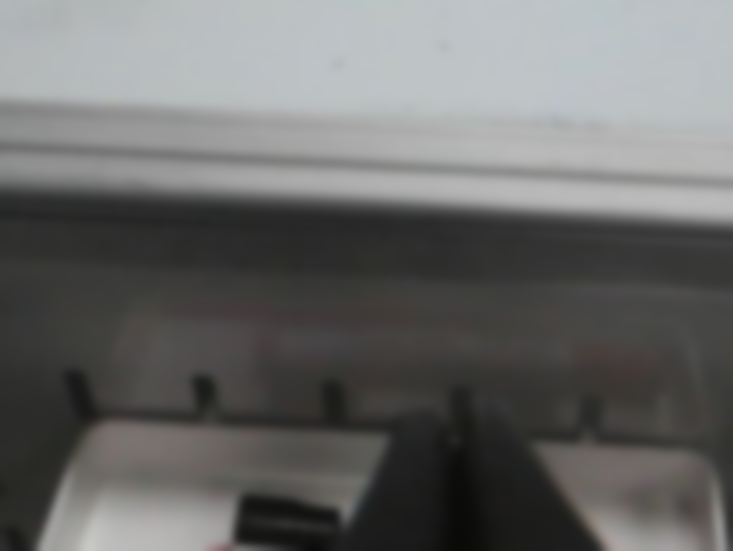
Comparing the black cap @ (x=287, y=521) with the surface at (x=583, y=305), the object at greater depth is the black cap @ (x=287, y=521).
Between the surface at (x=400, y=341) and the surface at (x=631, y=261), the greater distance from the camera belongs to the surface at (x=400, y=341).
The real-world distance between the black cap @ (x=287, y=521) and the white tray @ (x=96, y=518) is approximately 0.061 meters.
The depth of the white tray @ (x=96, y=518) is 0.357 meters.
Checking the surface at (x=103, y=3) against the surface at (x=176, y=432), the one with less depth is the surface at (x=103, y=3).
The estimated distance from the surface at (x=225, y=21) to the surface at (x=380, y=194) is 0.050 meters.
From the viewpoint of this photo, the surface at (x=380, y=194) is 0.219 meters away.
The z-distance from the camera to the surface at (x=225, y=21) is 0.229 meters.
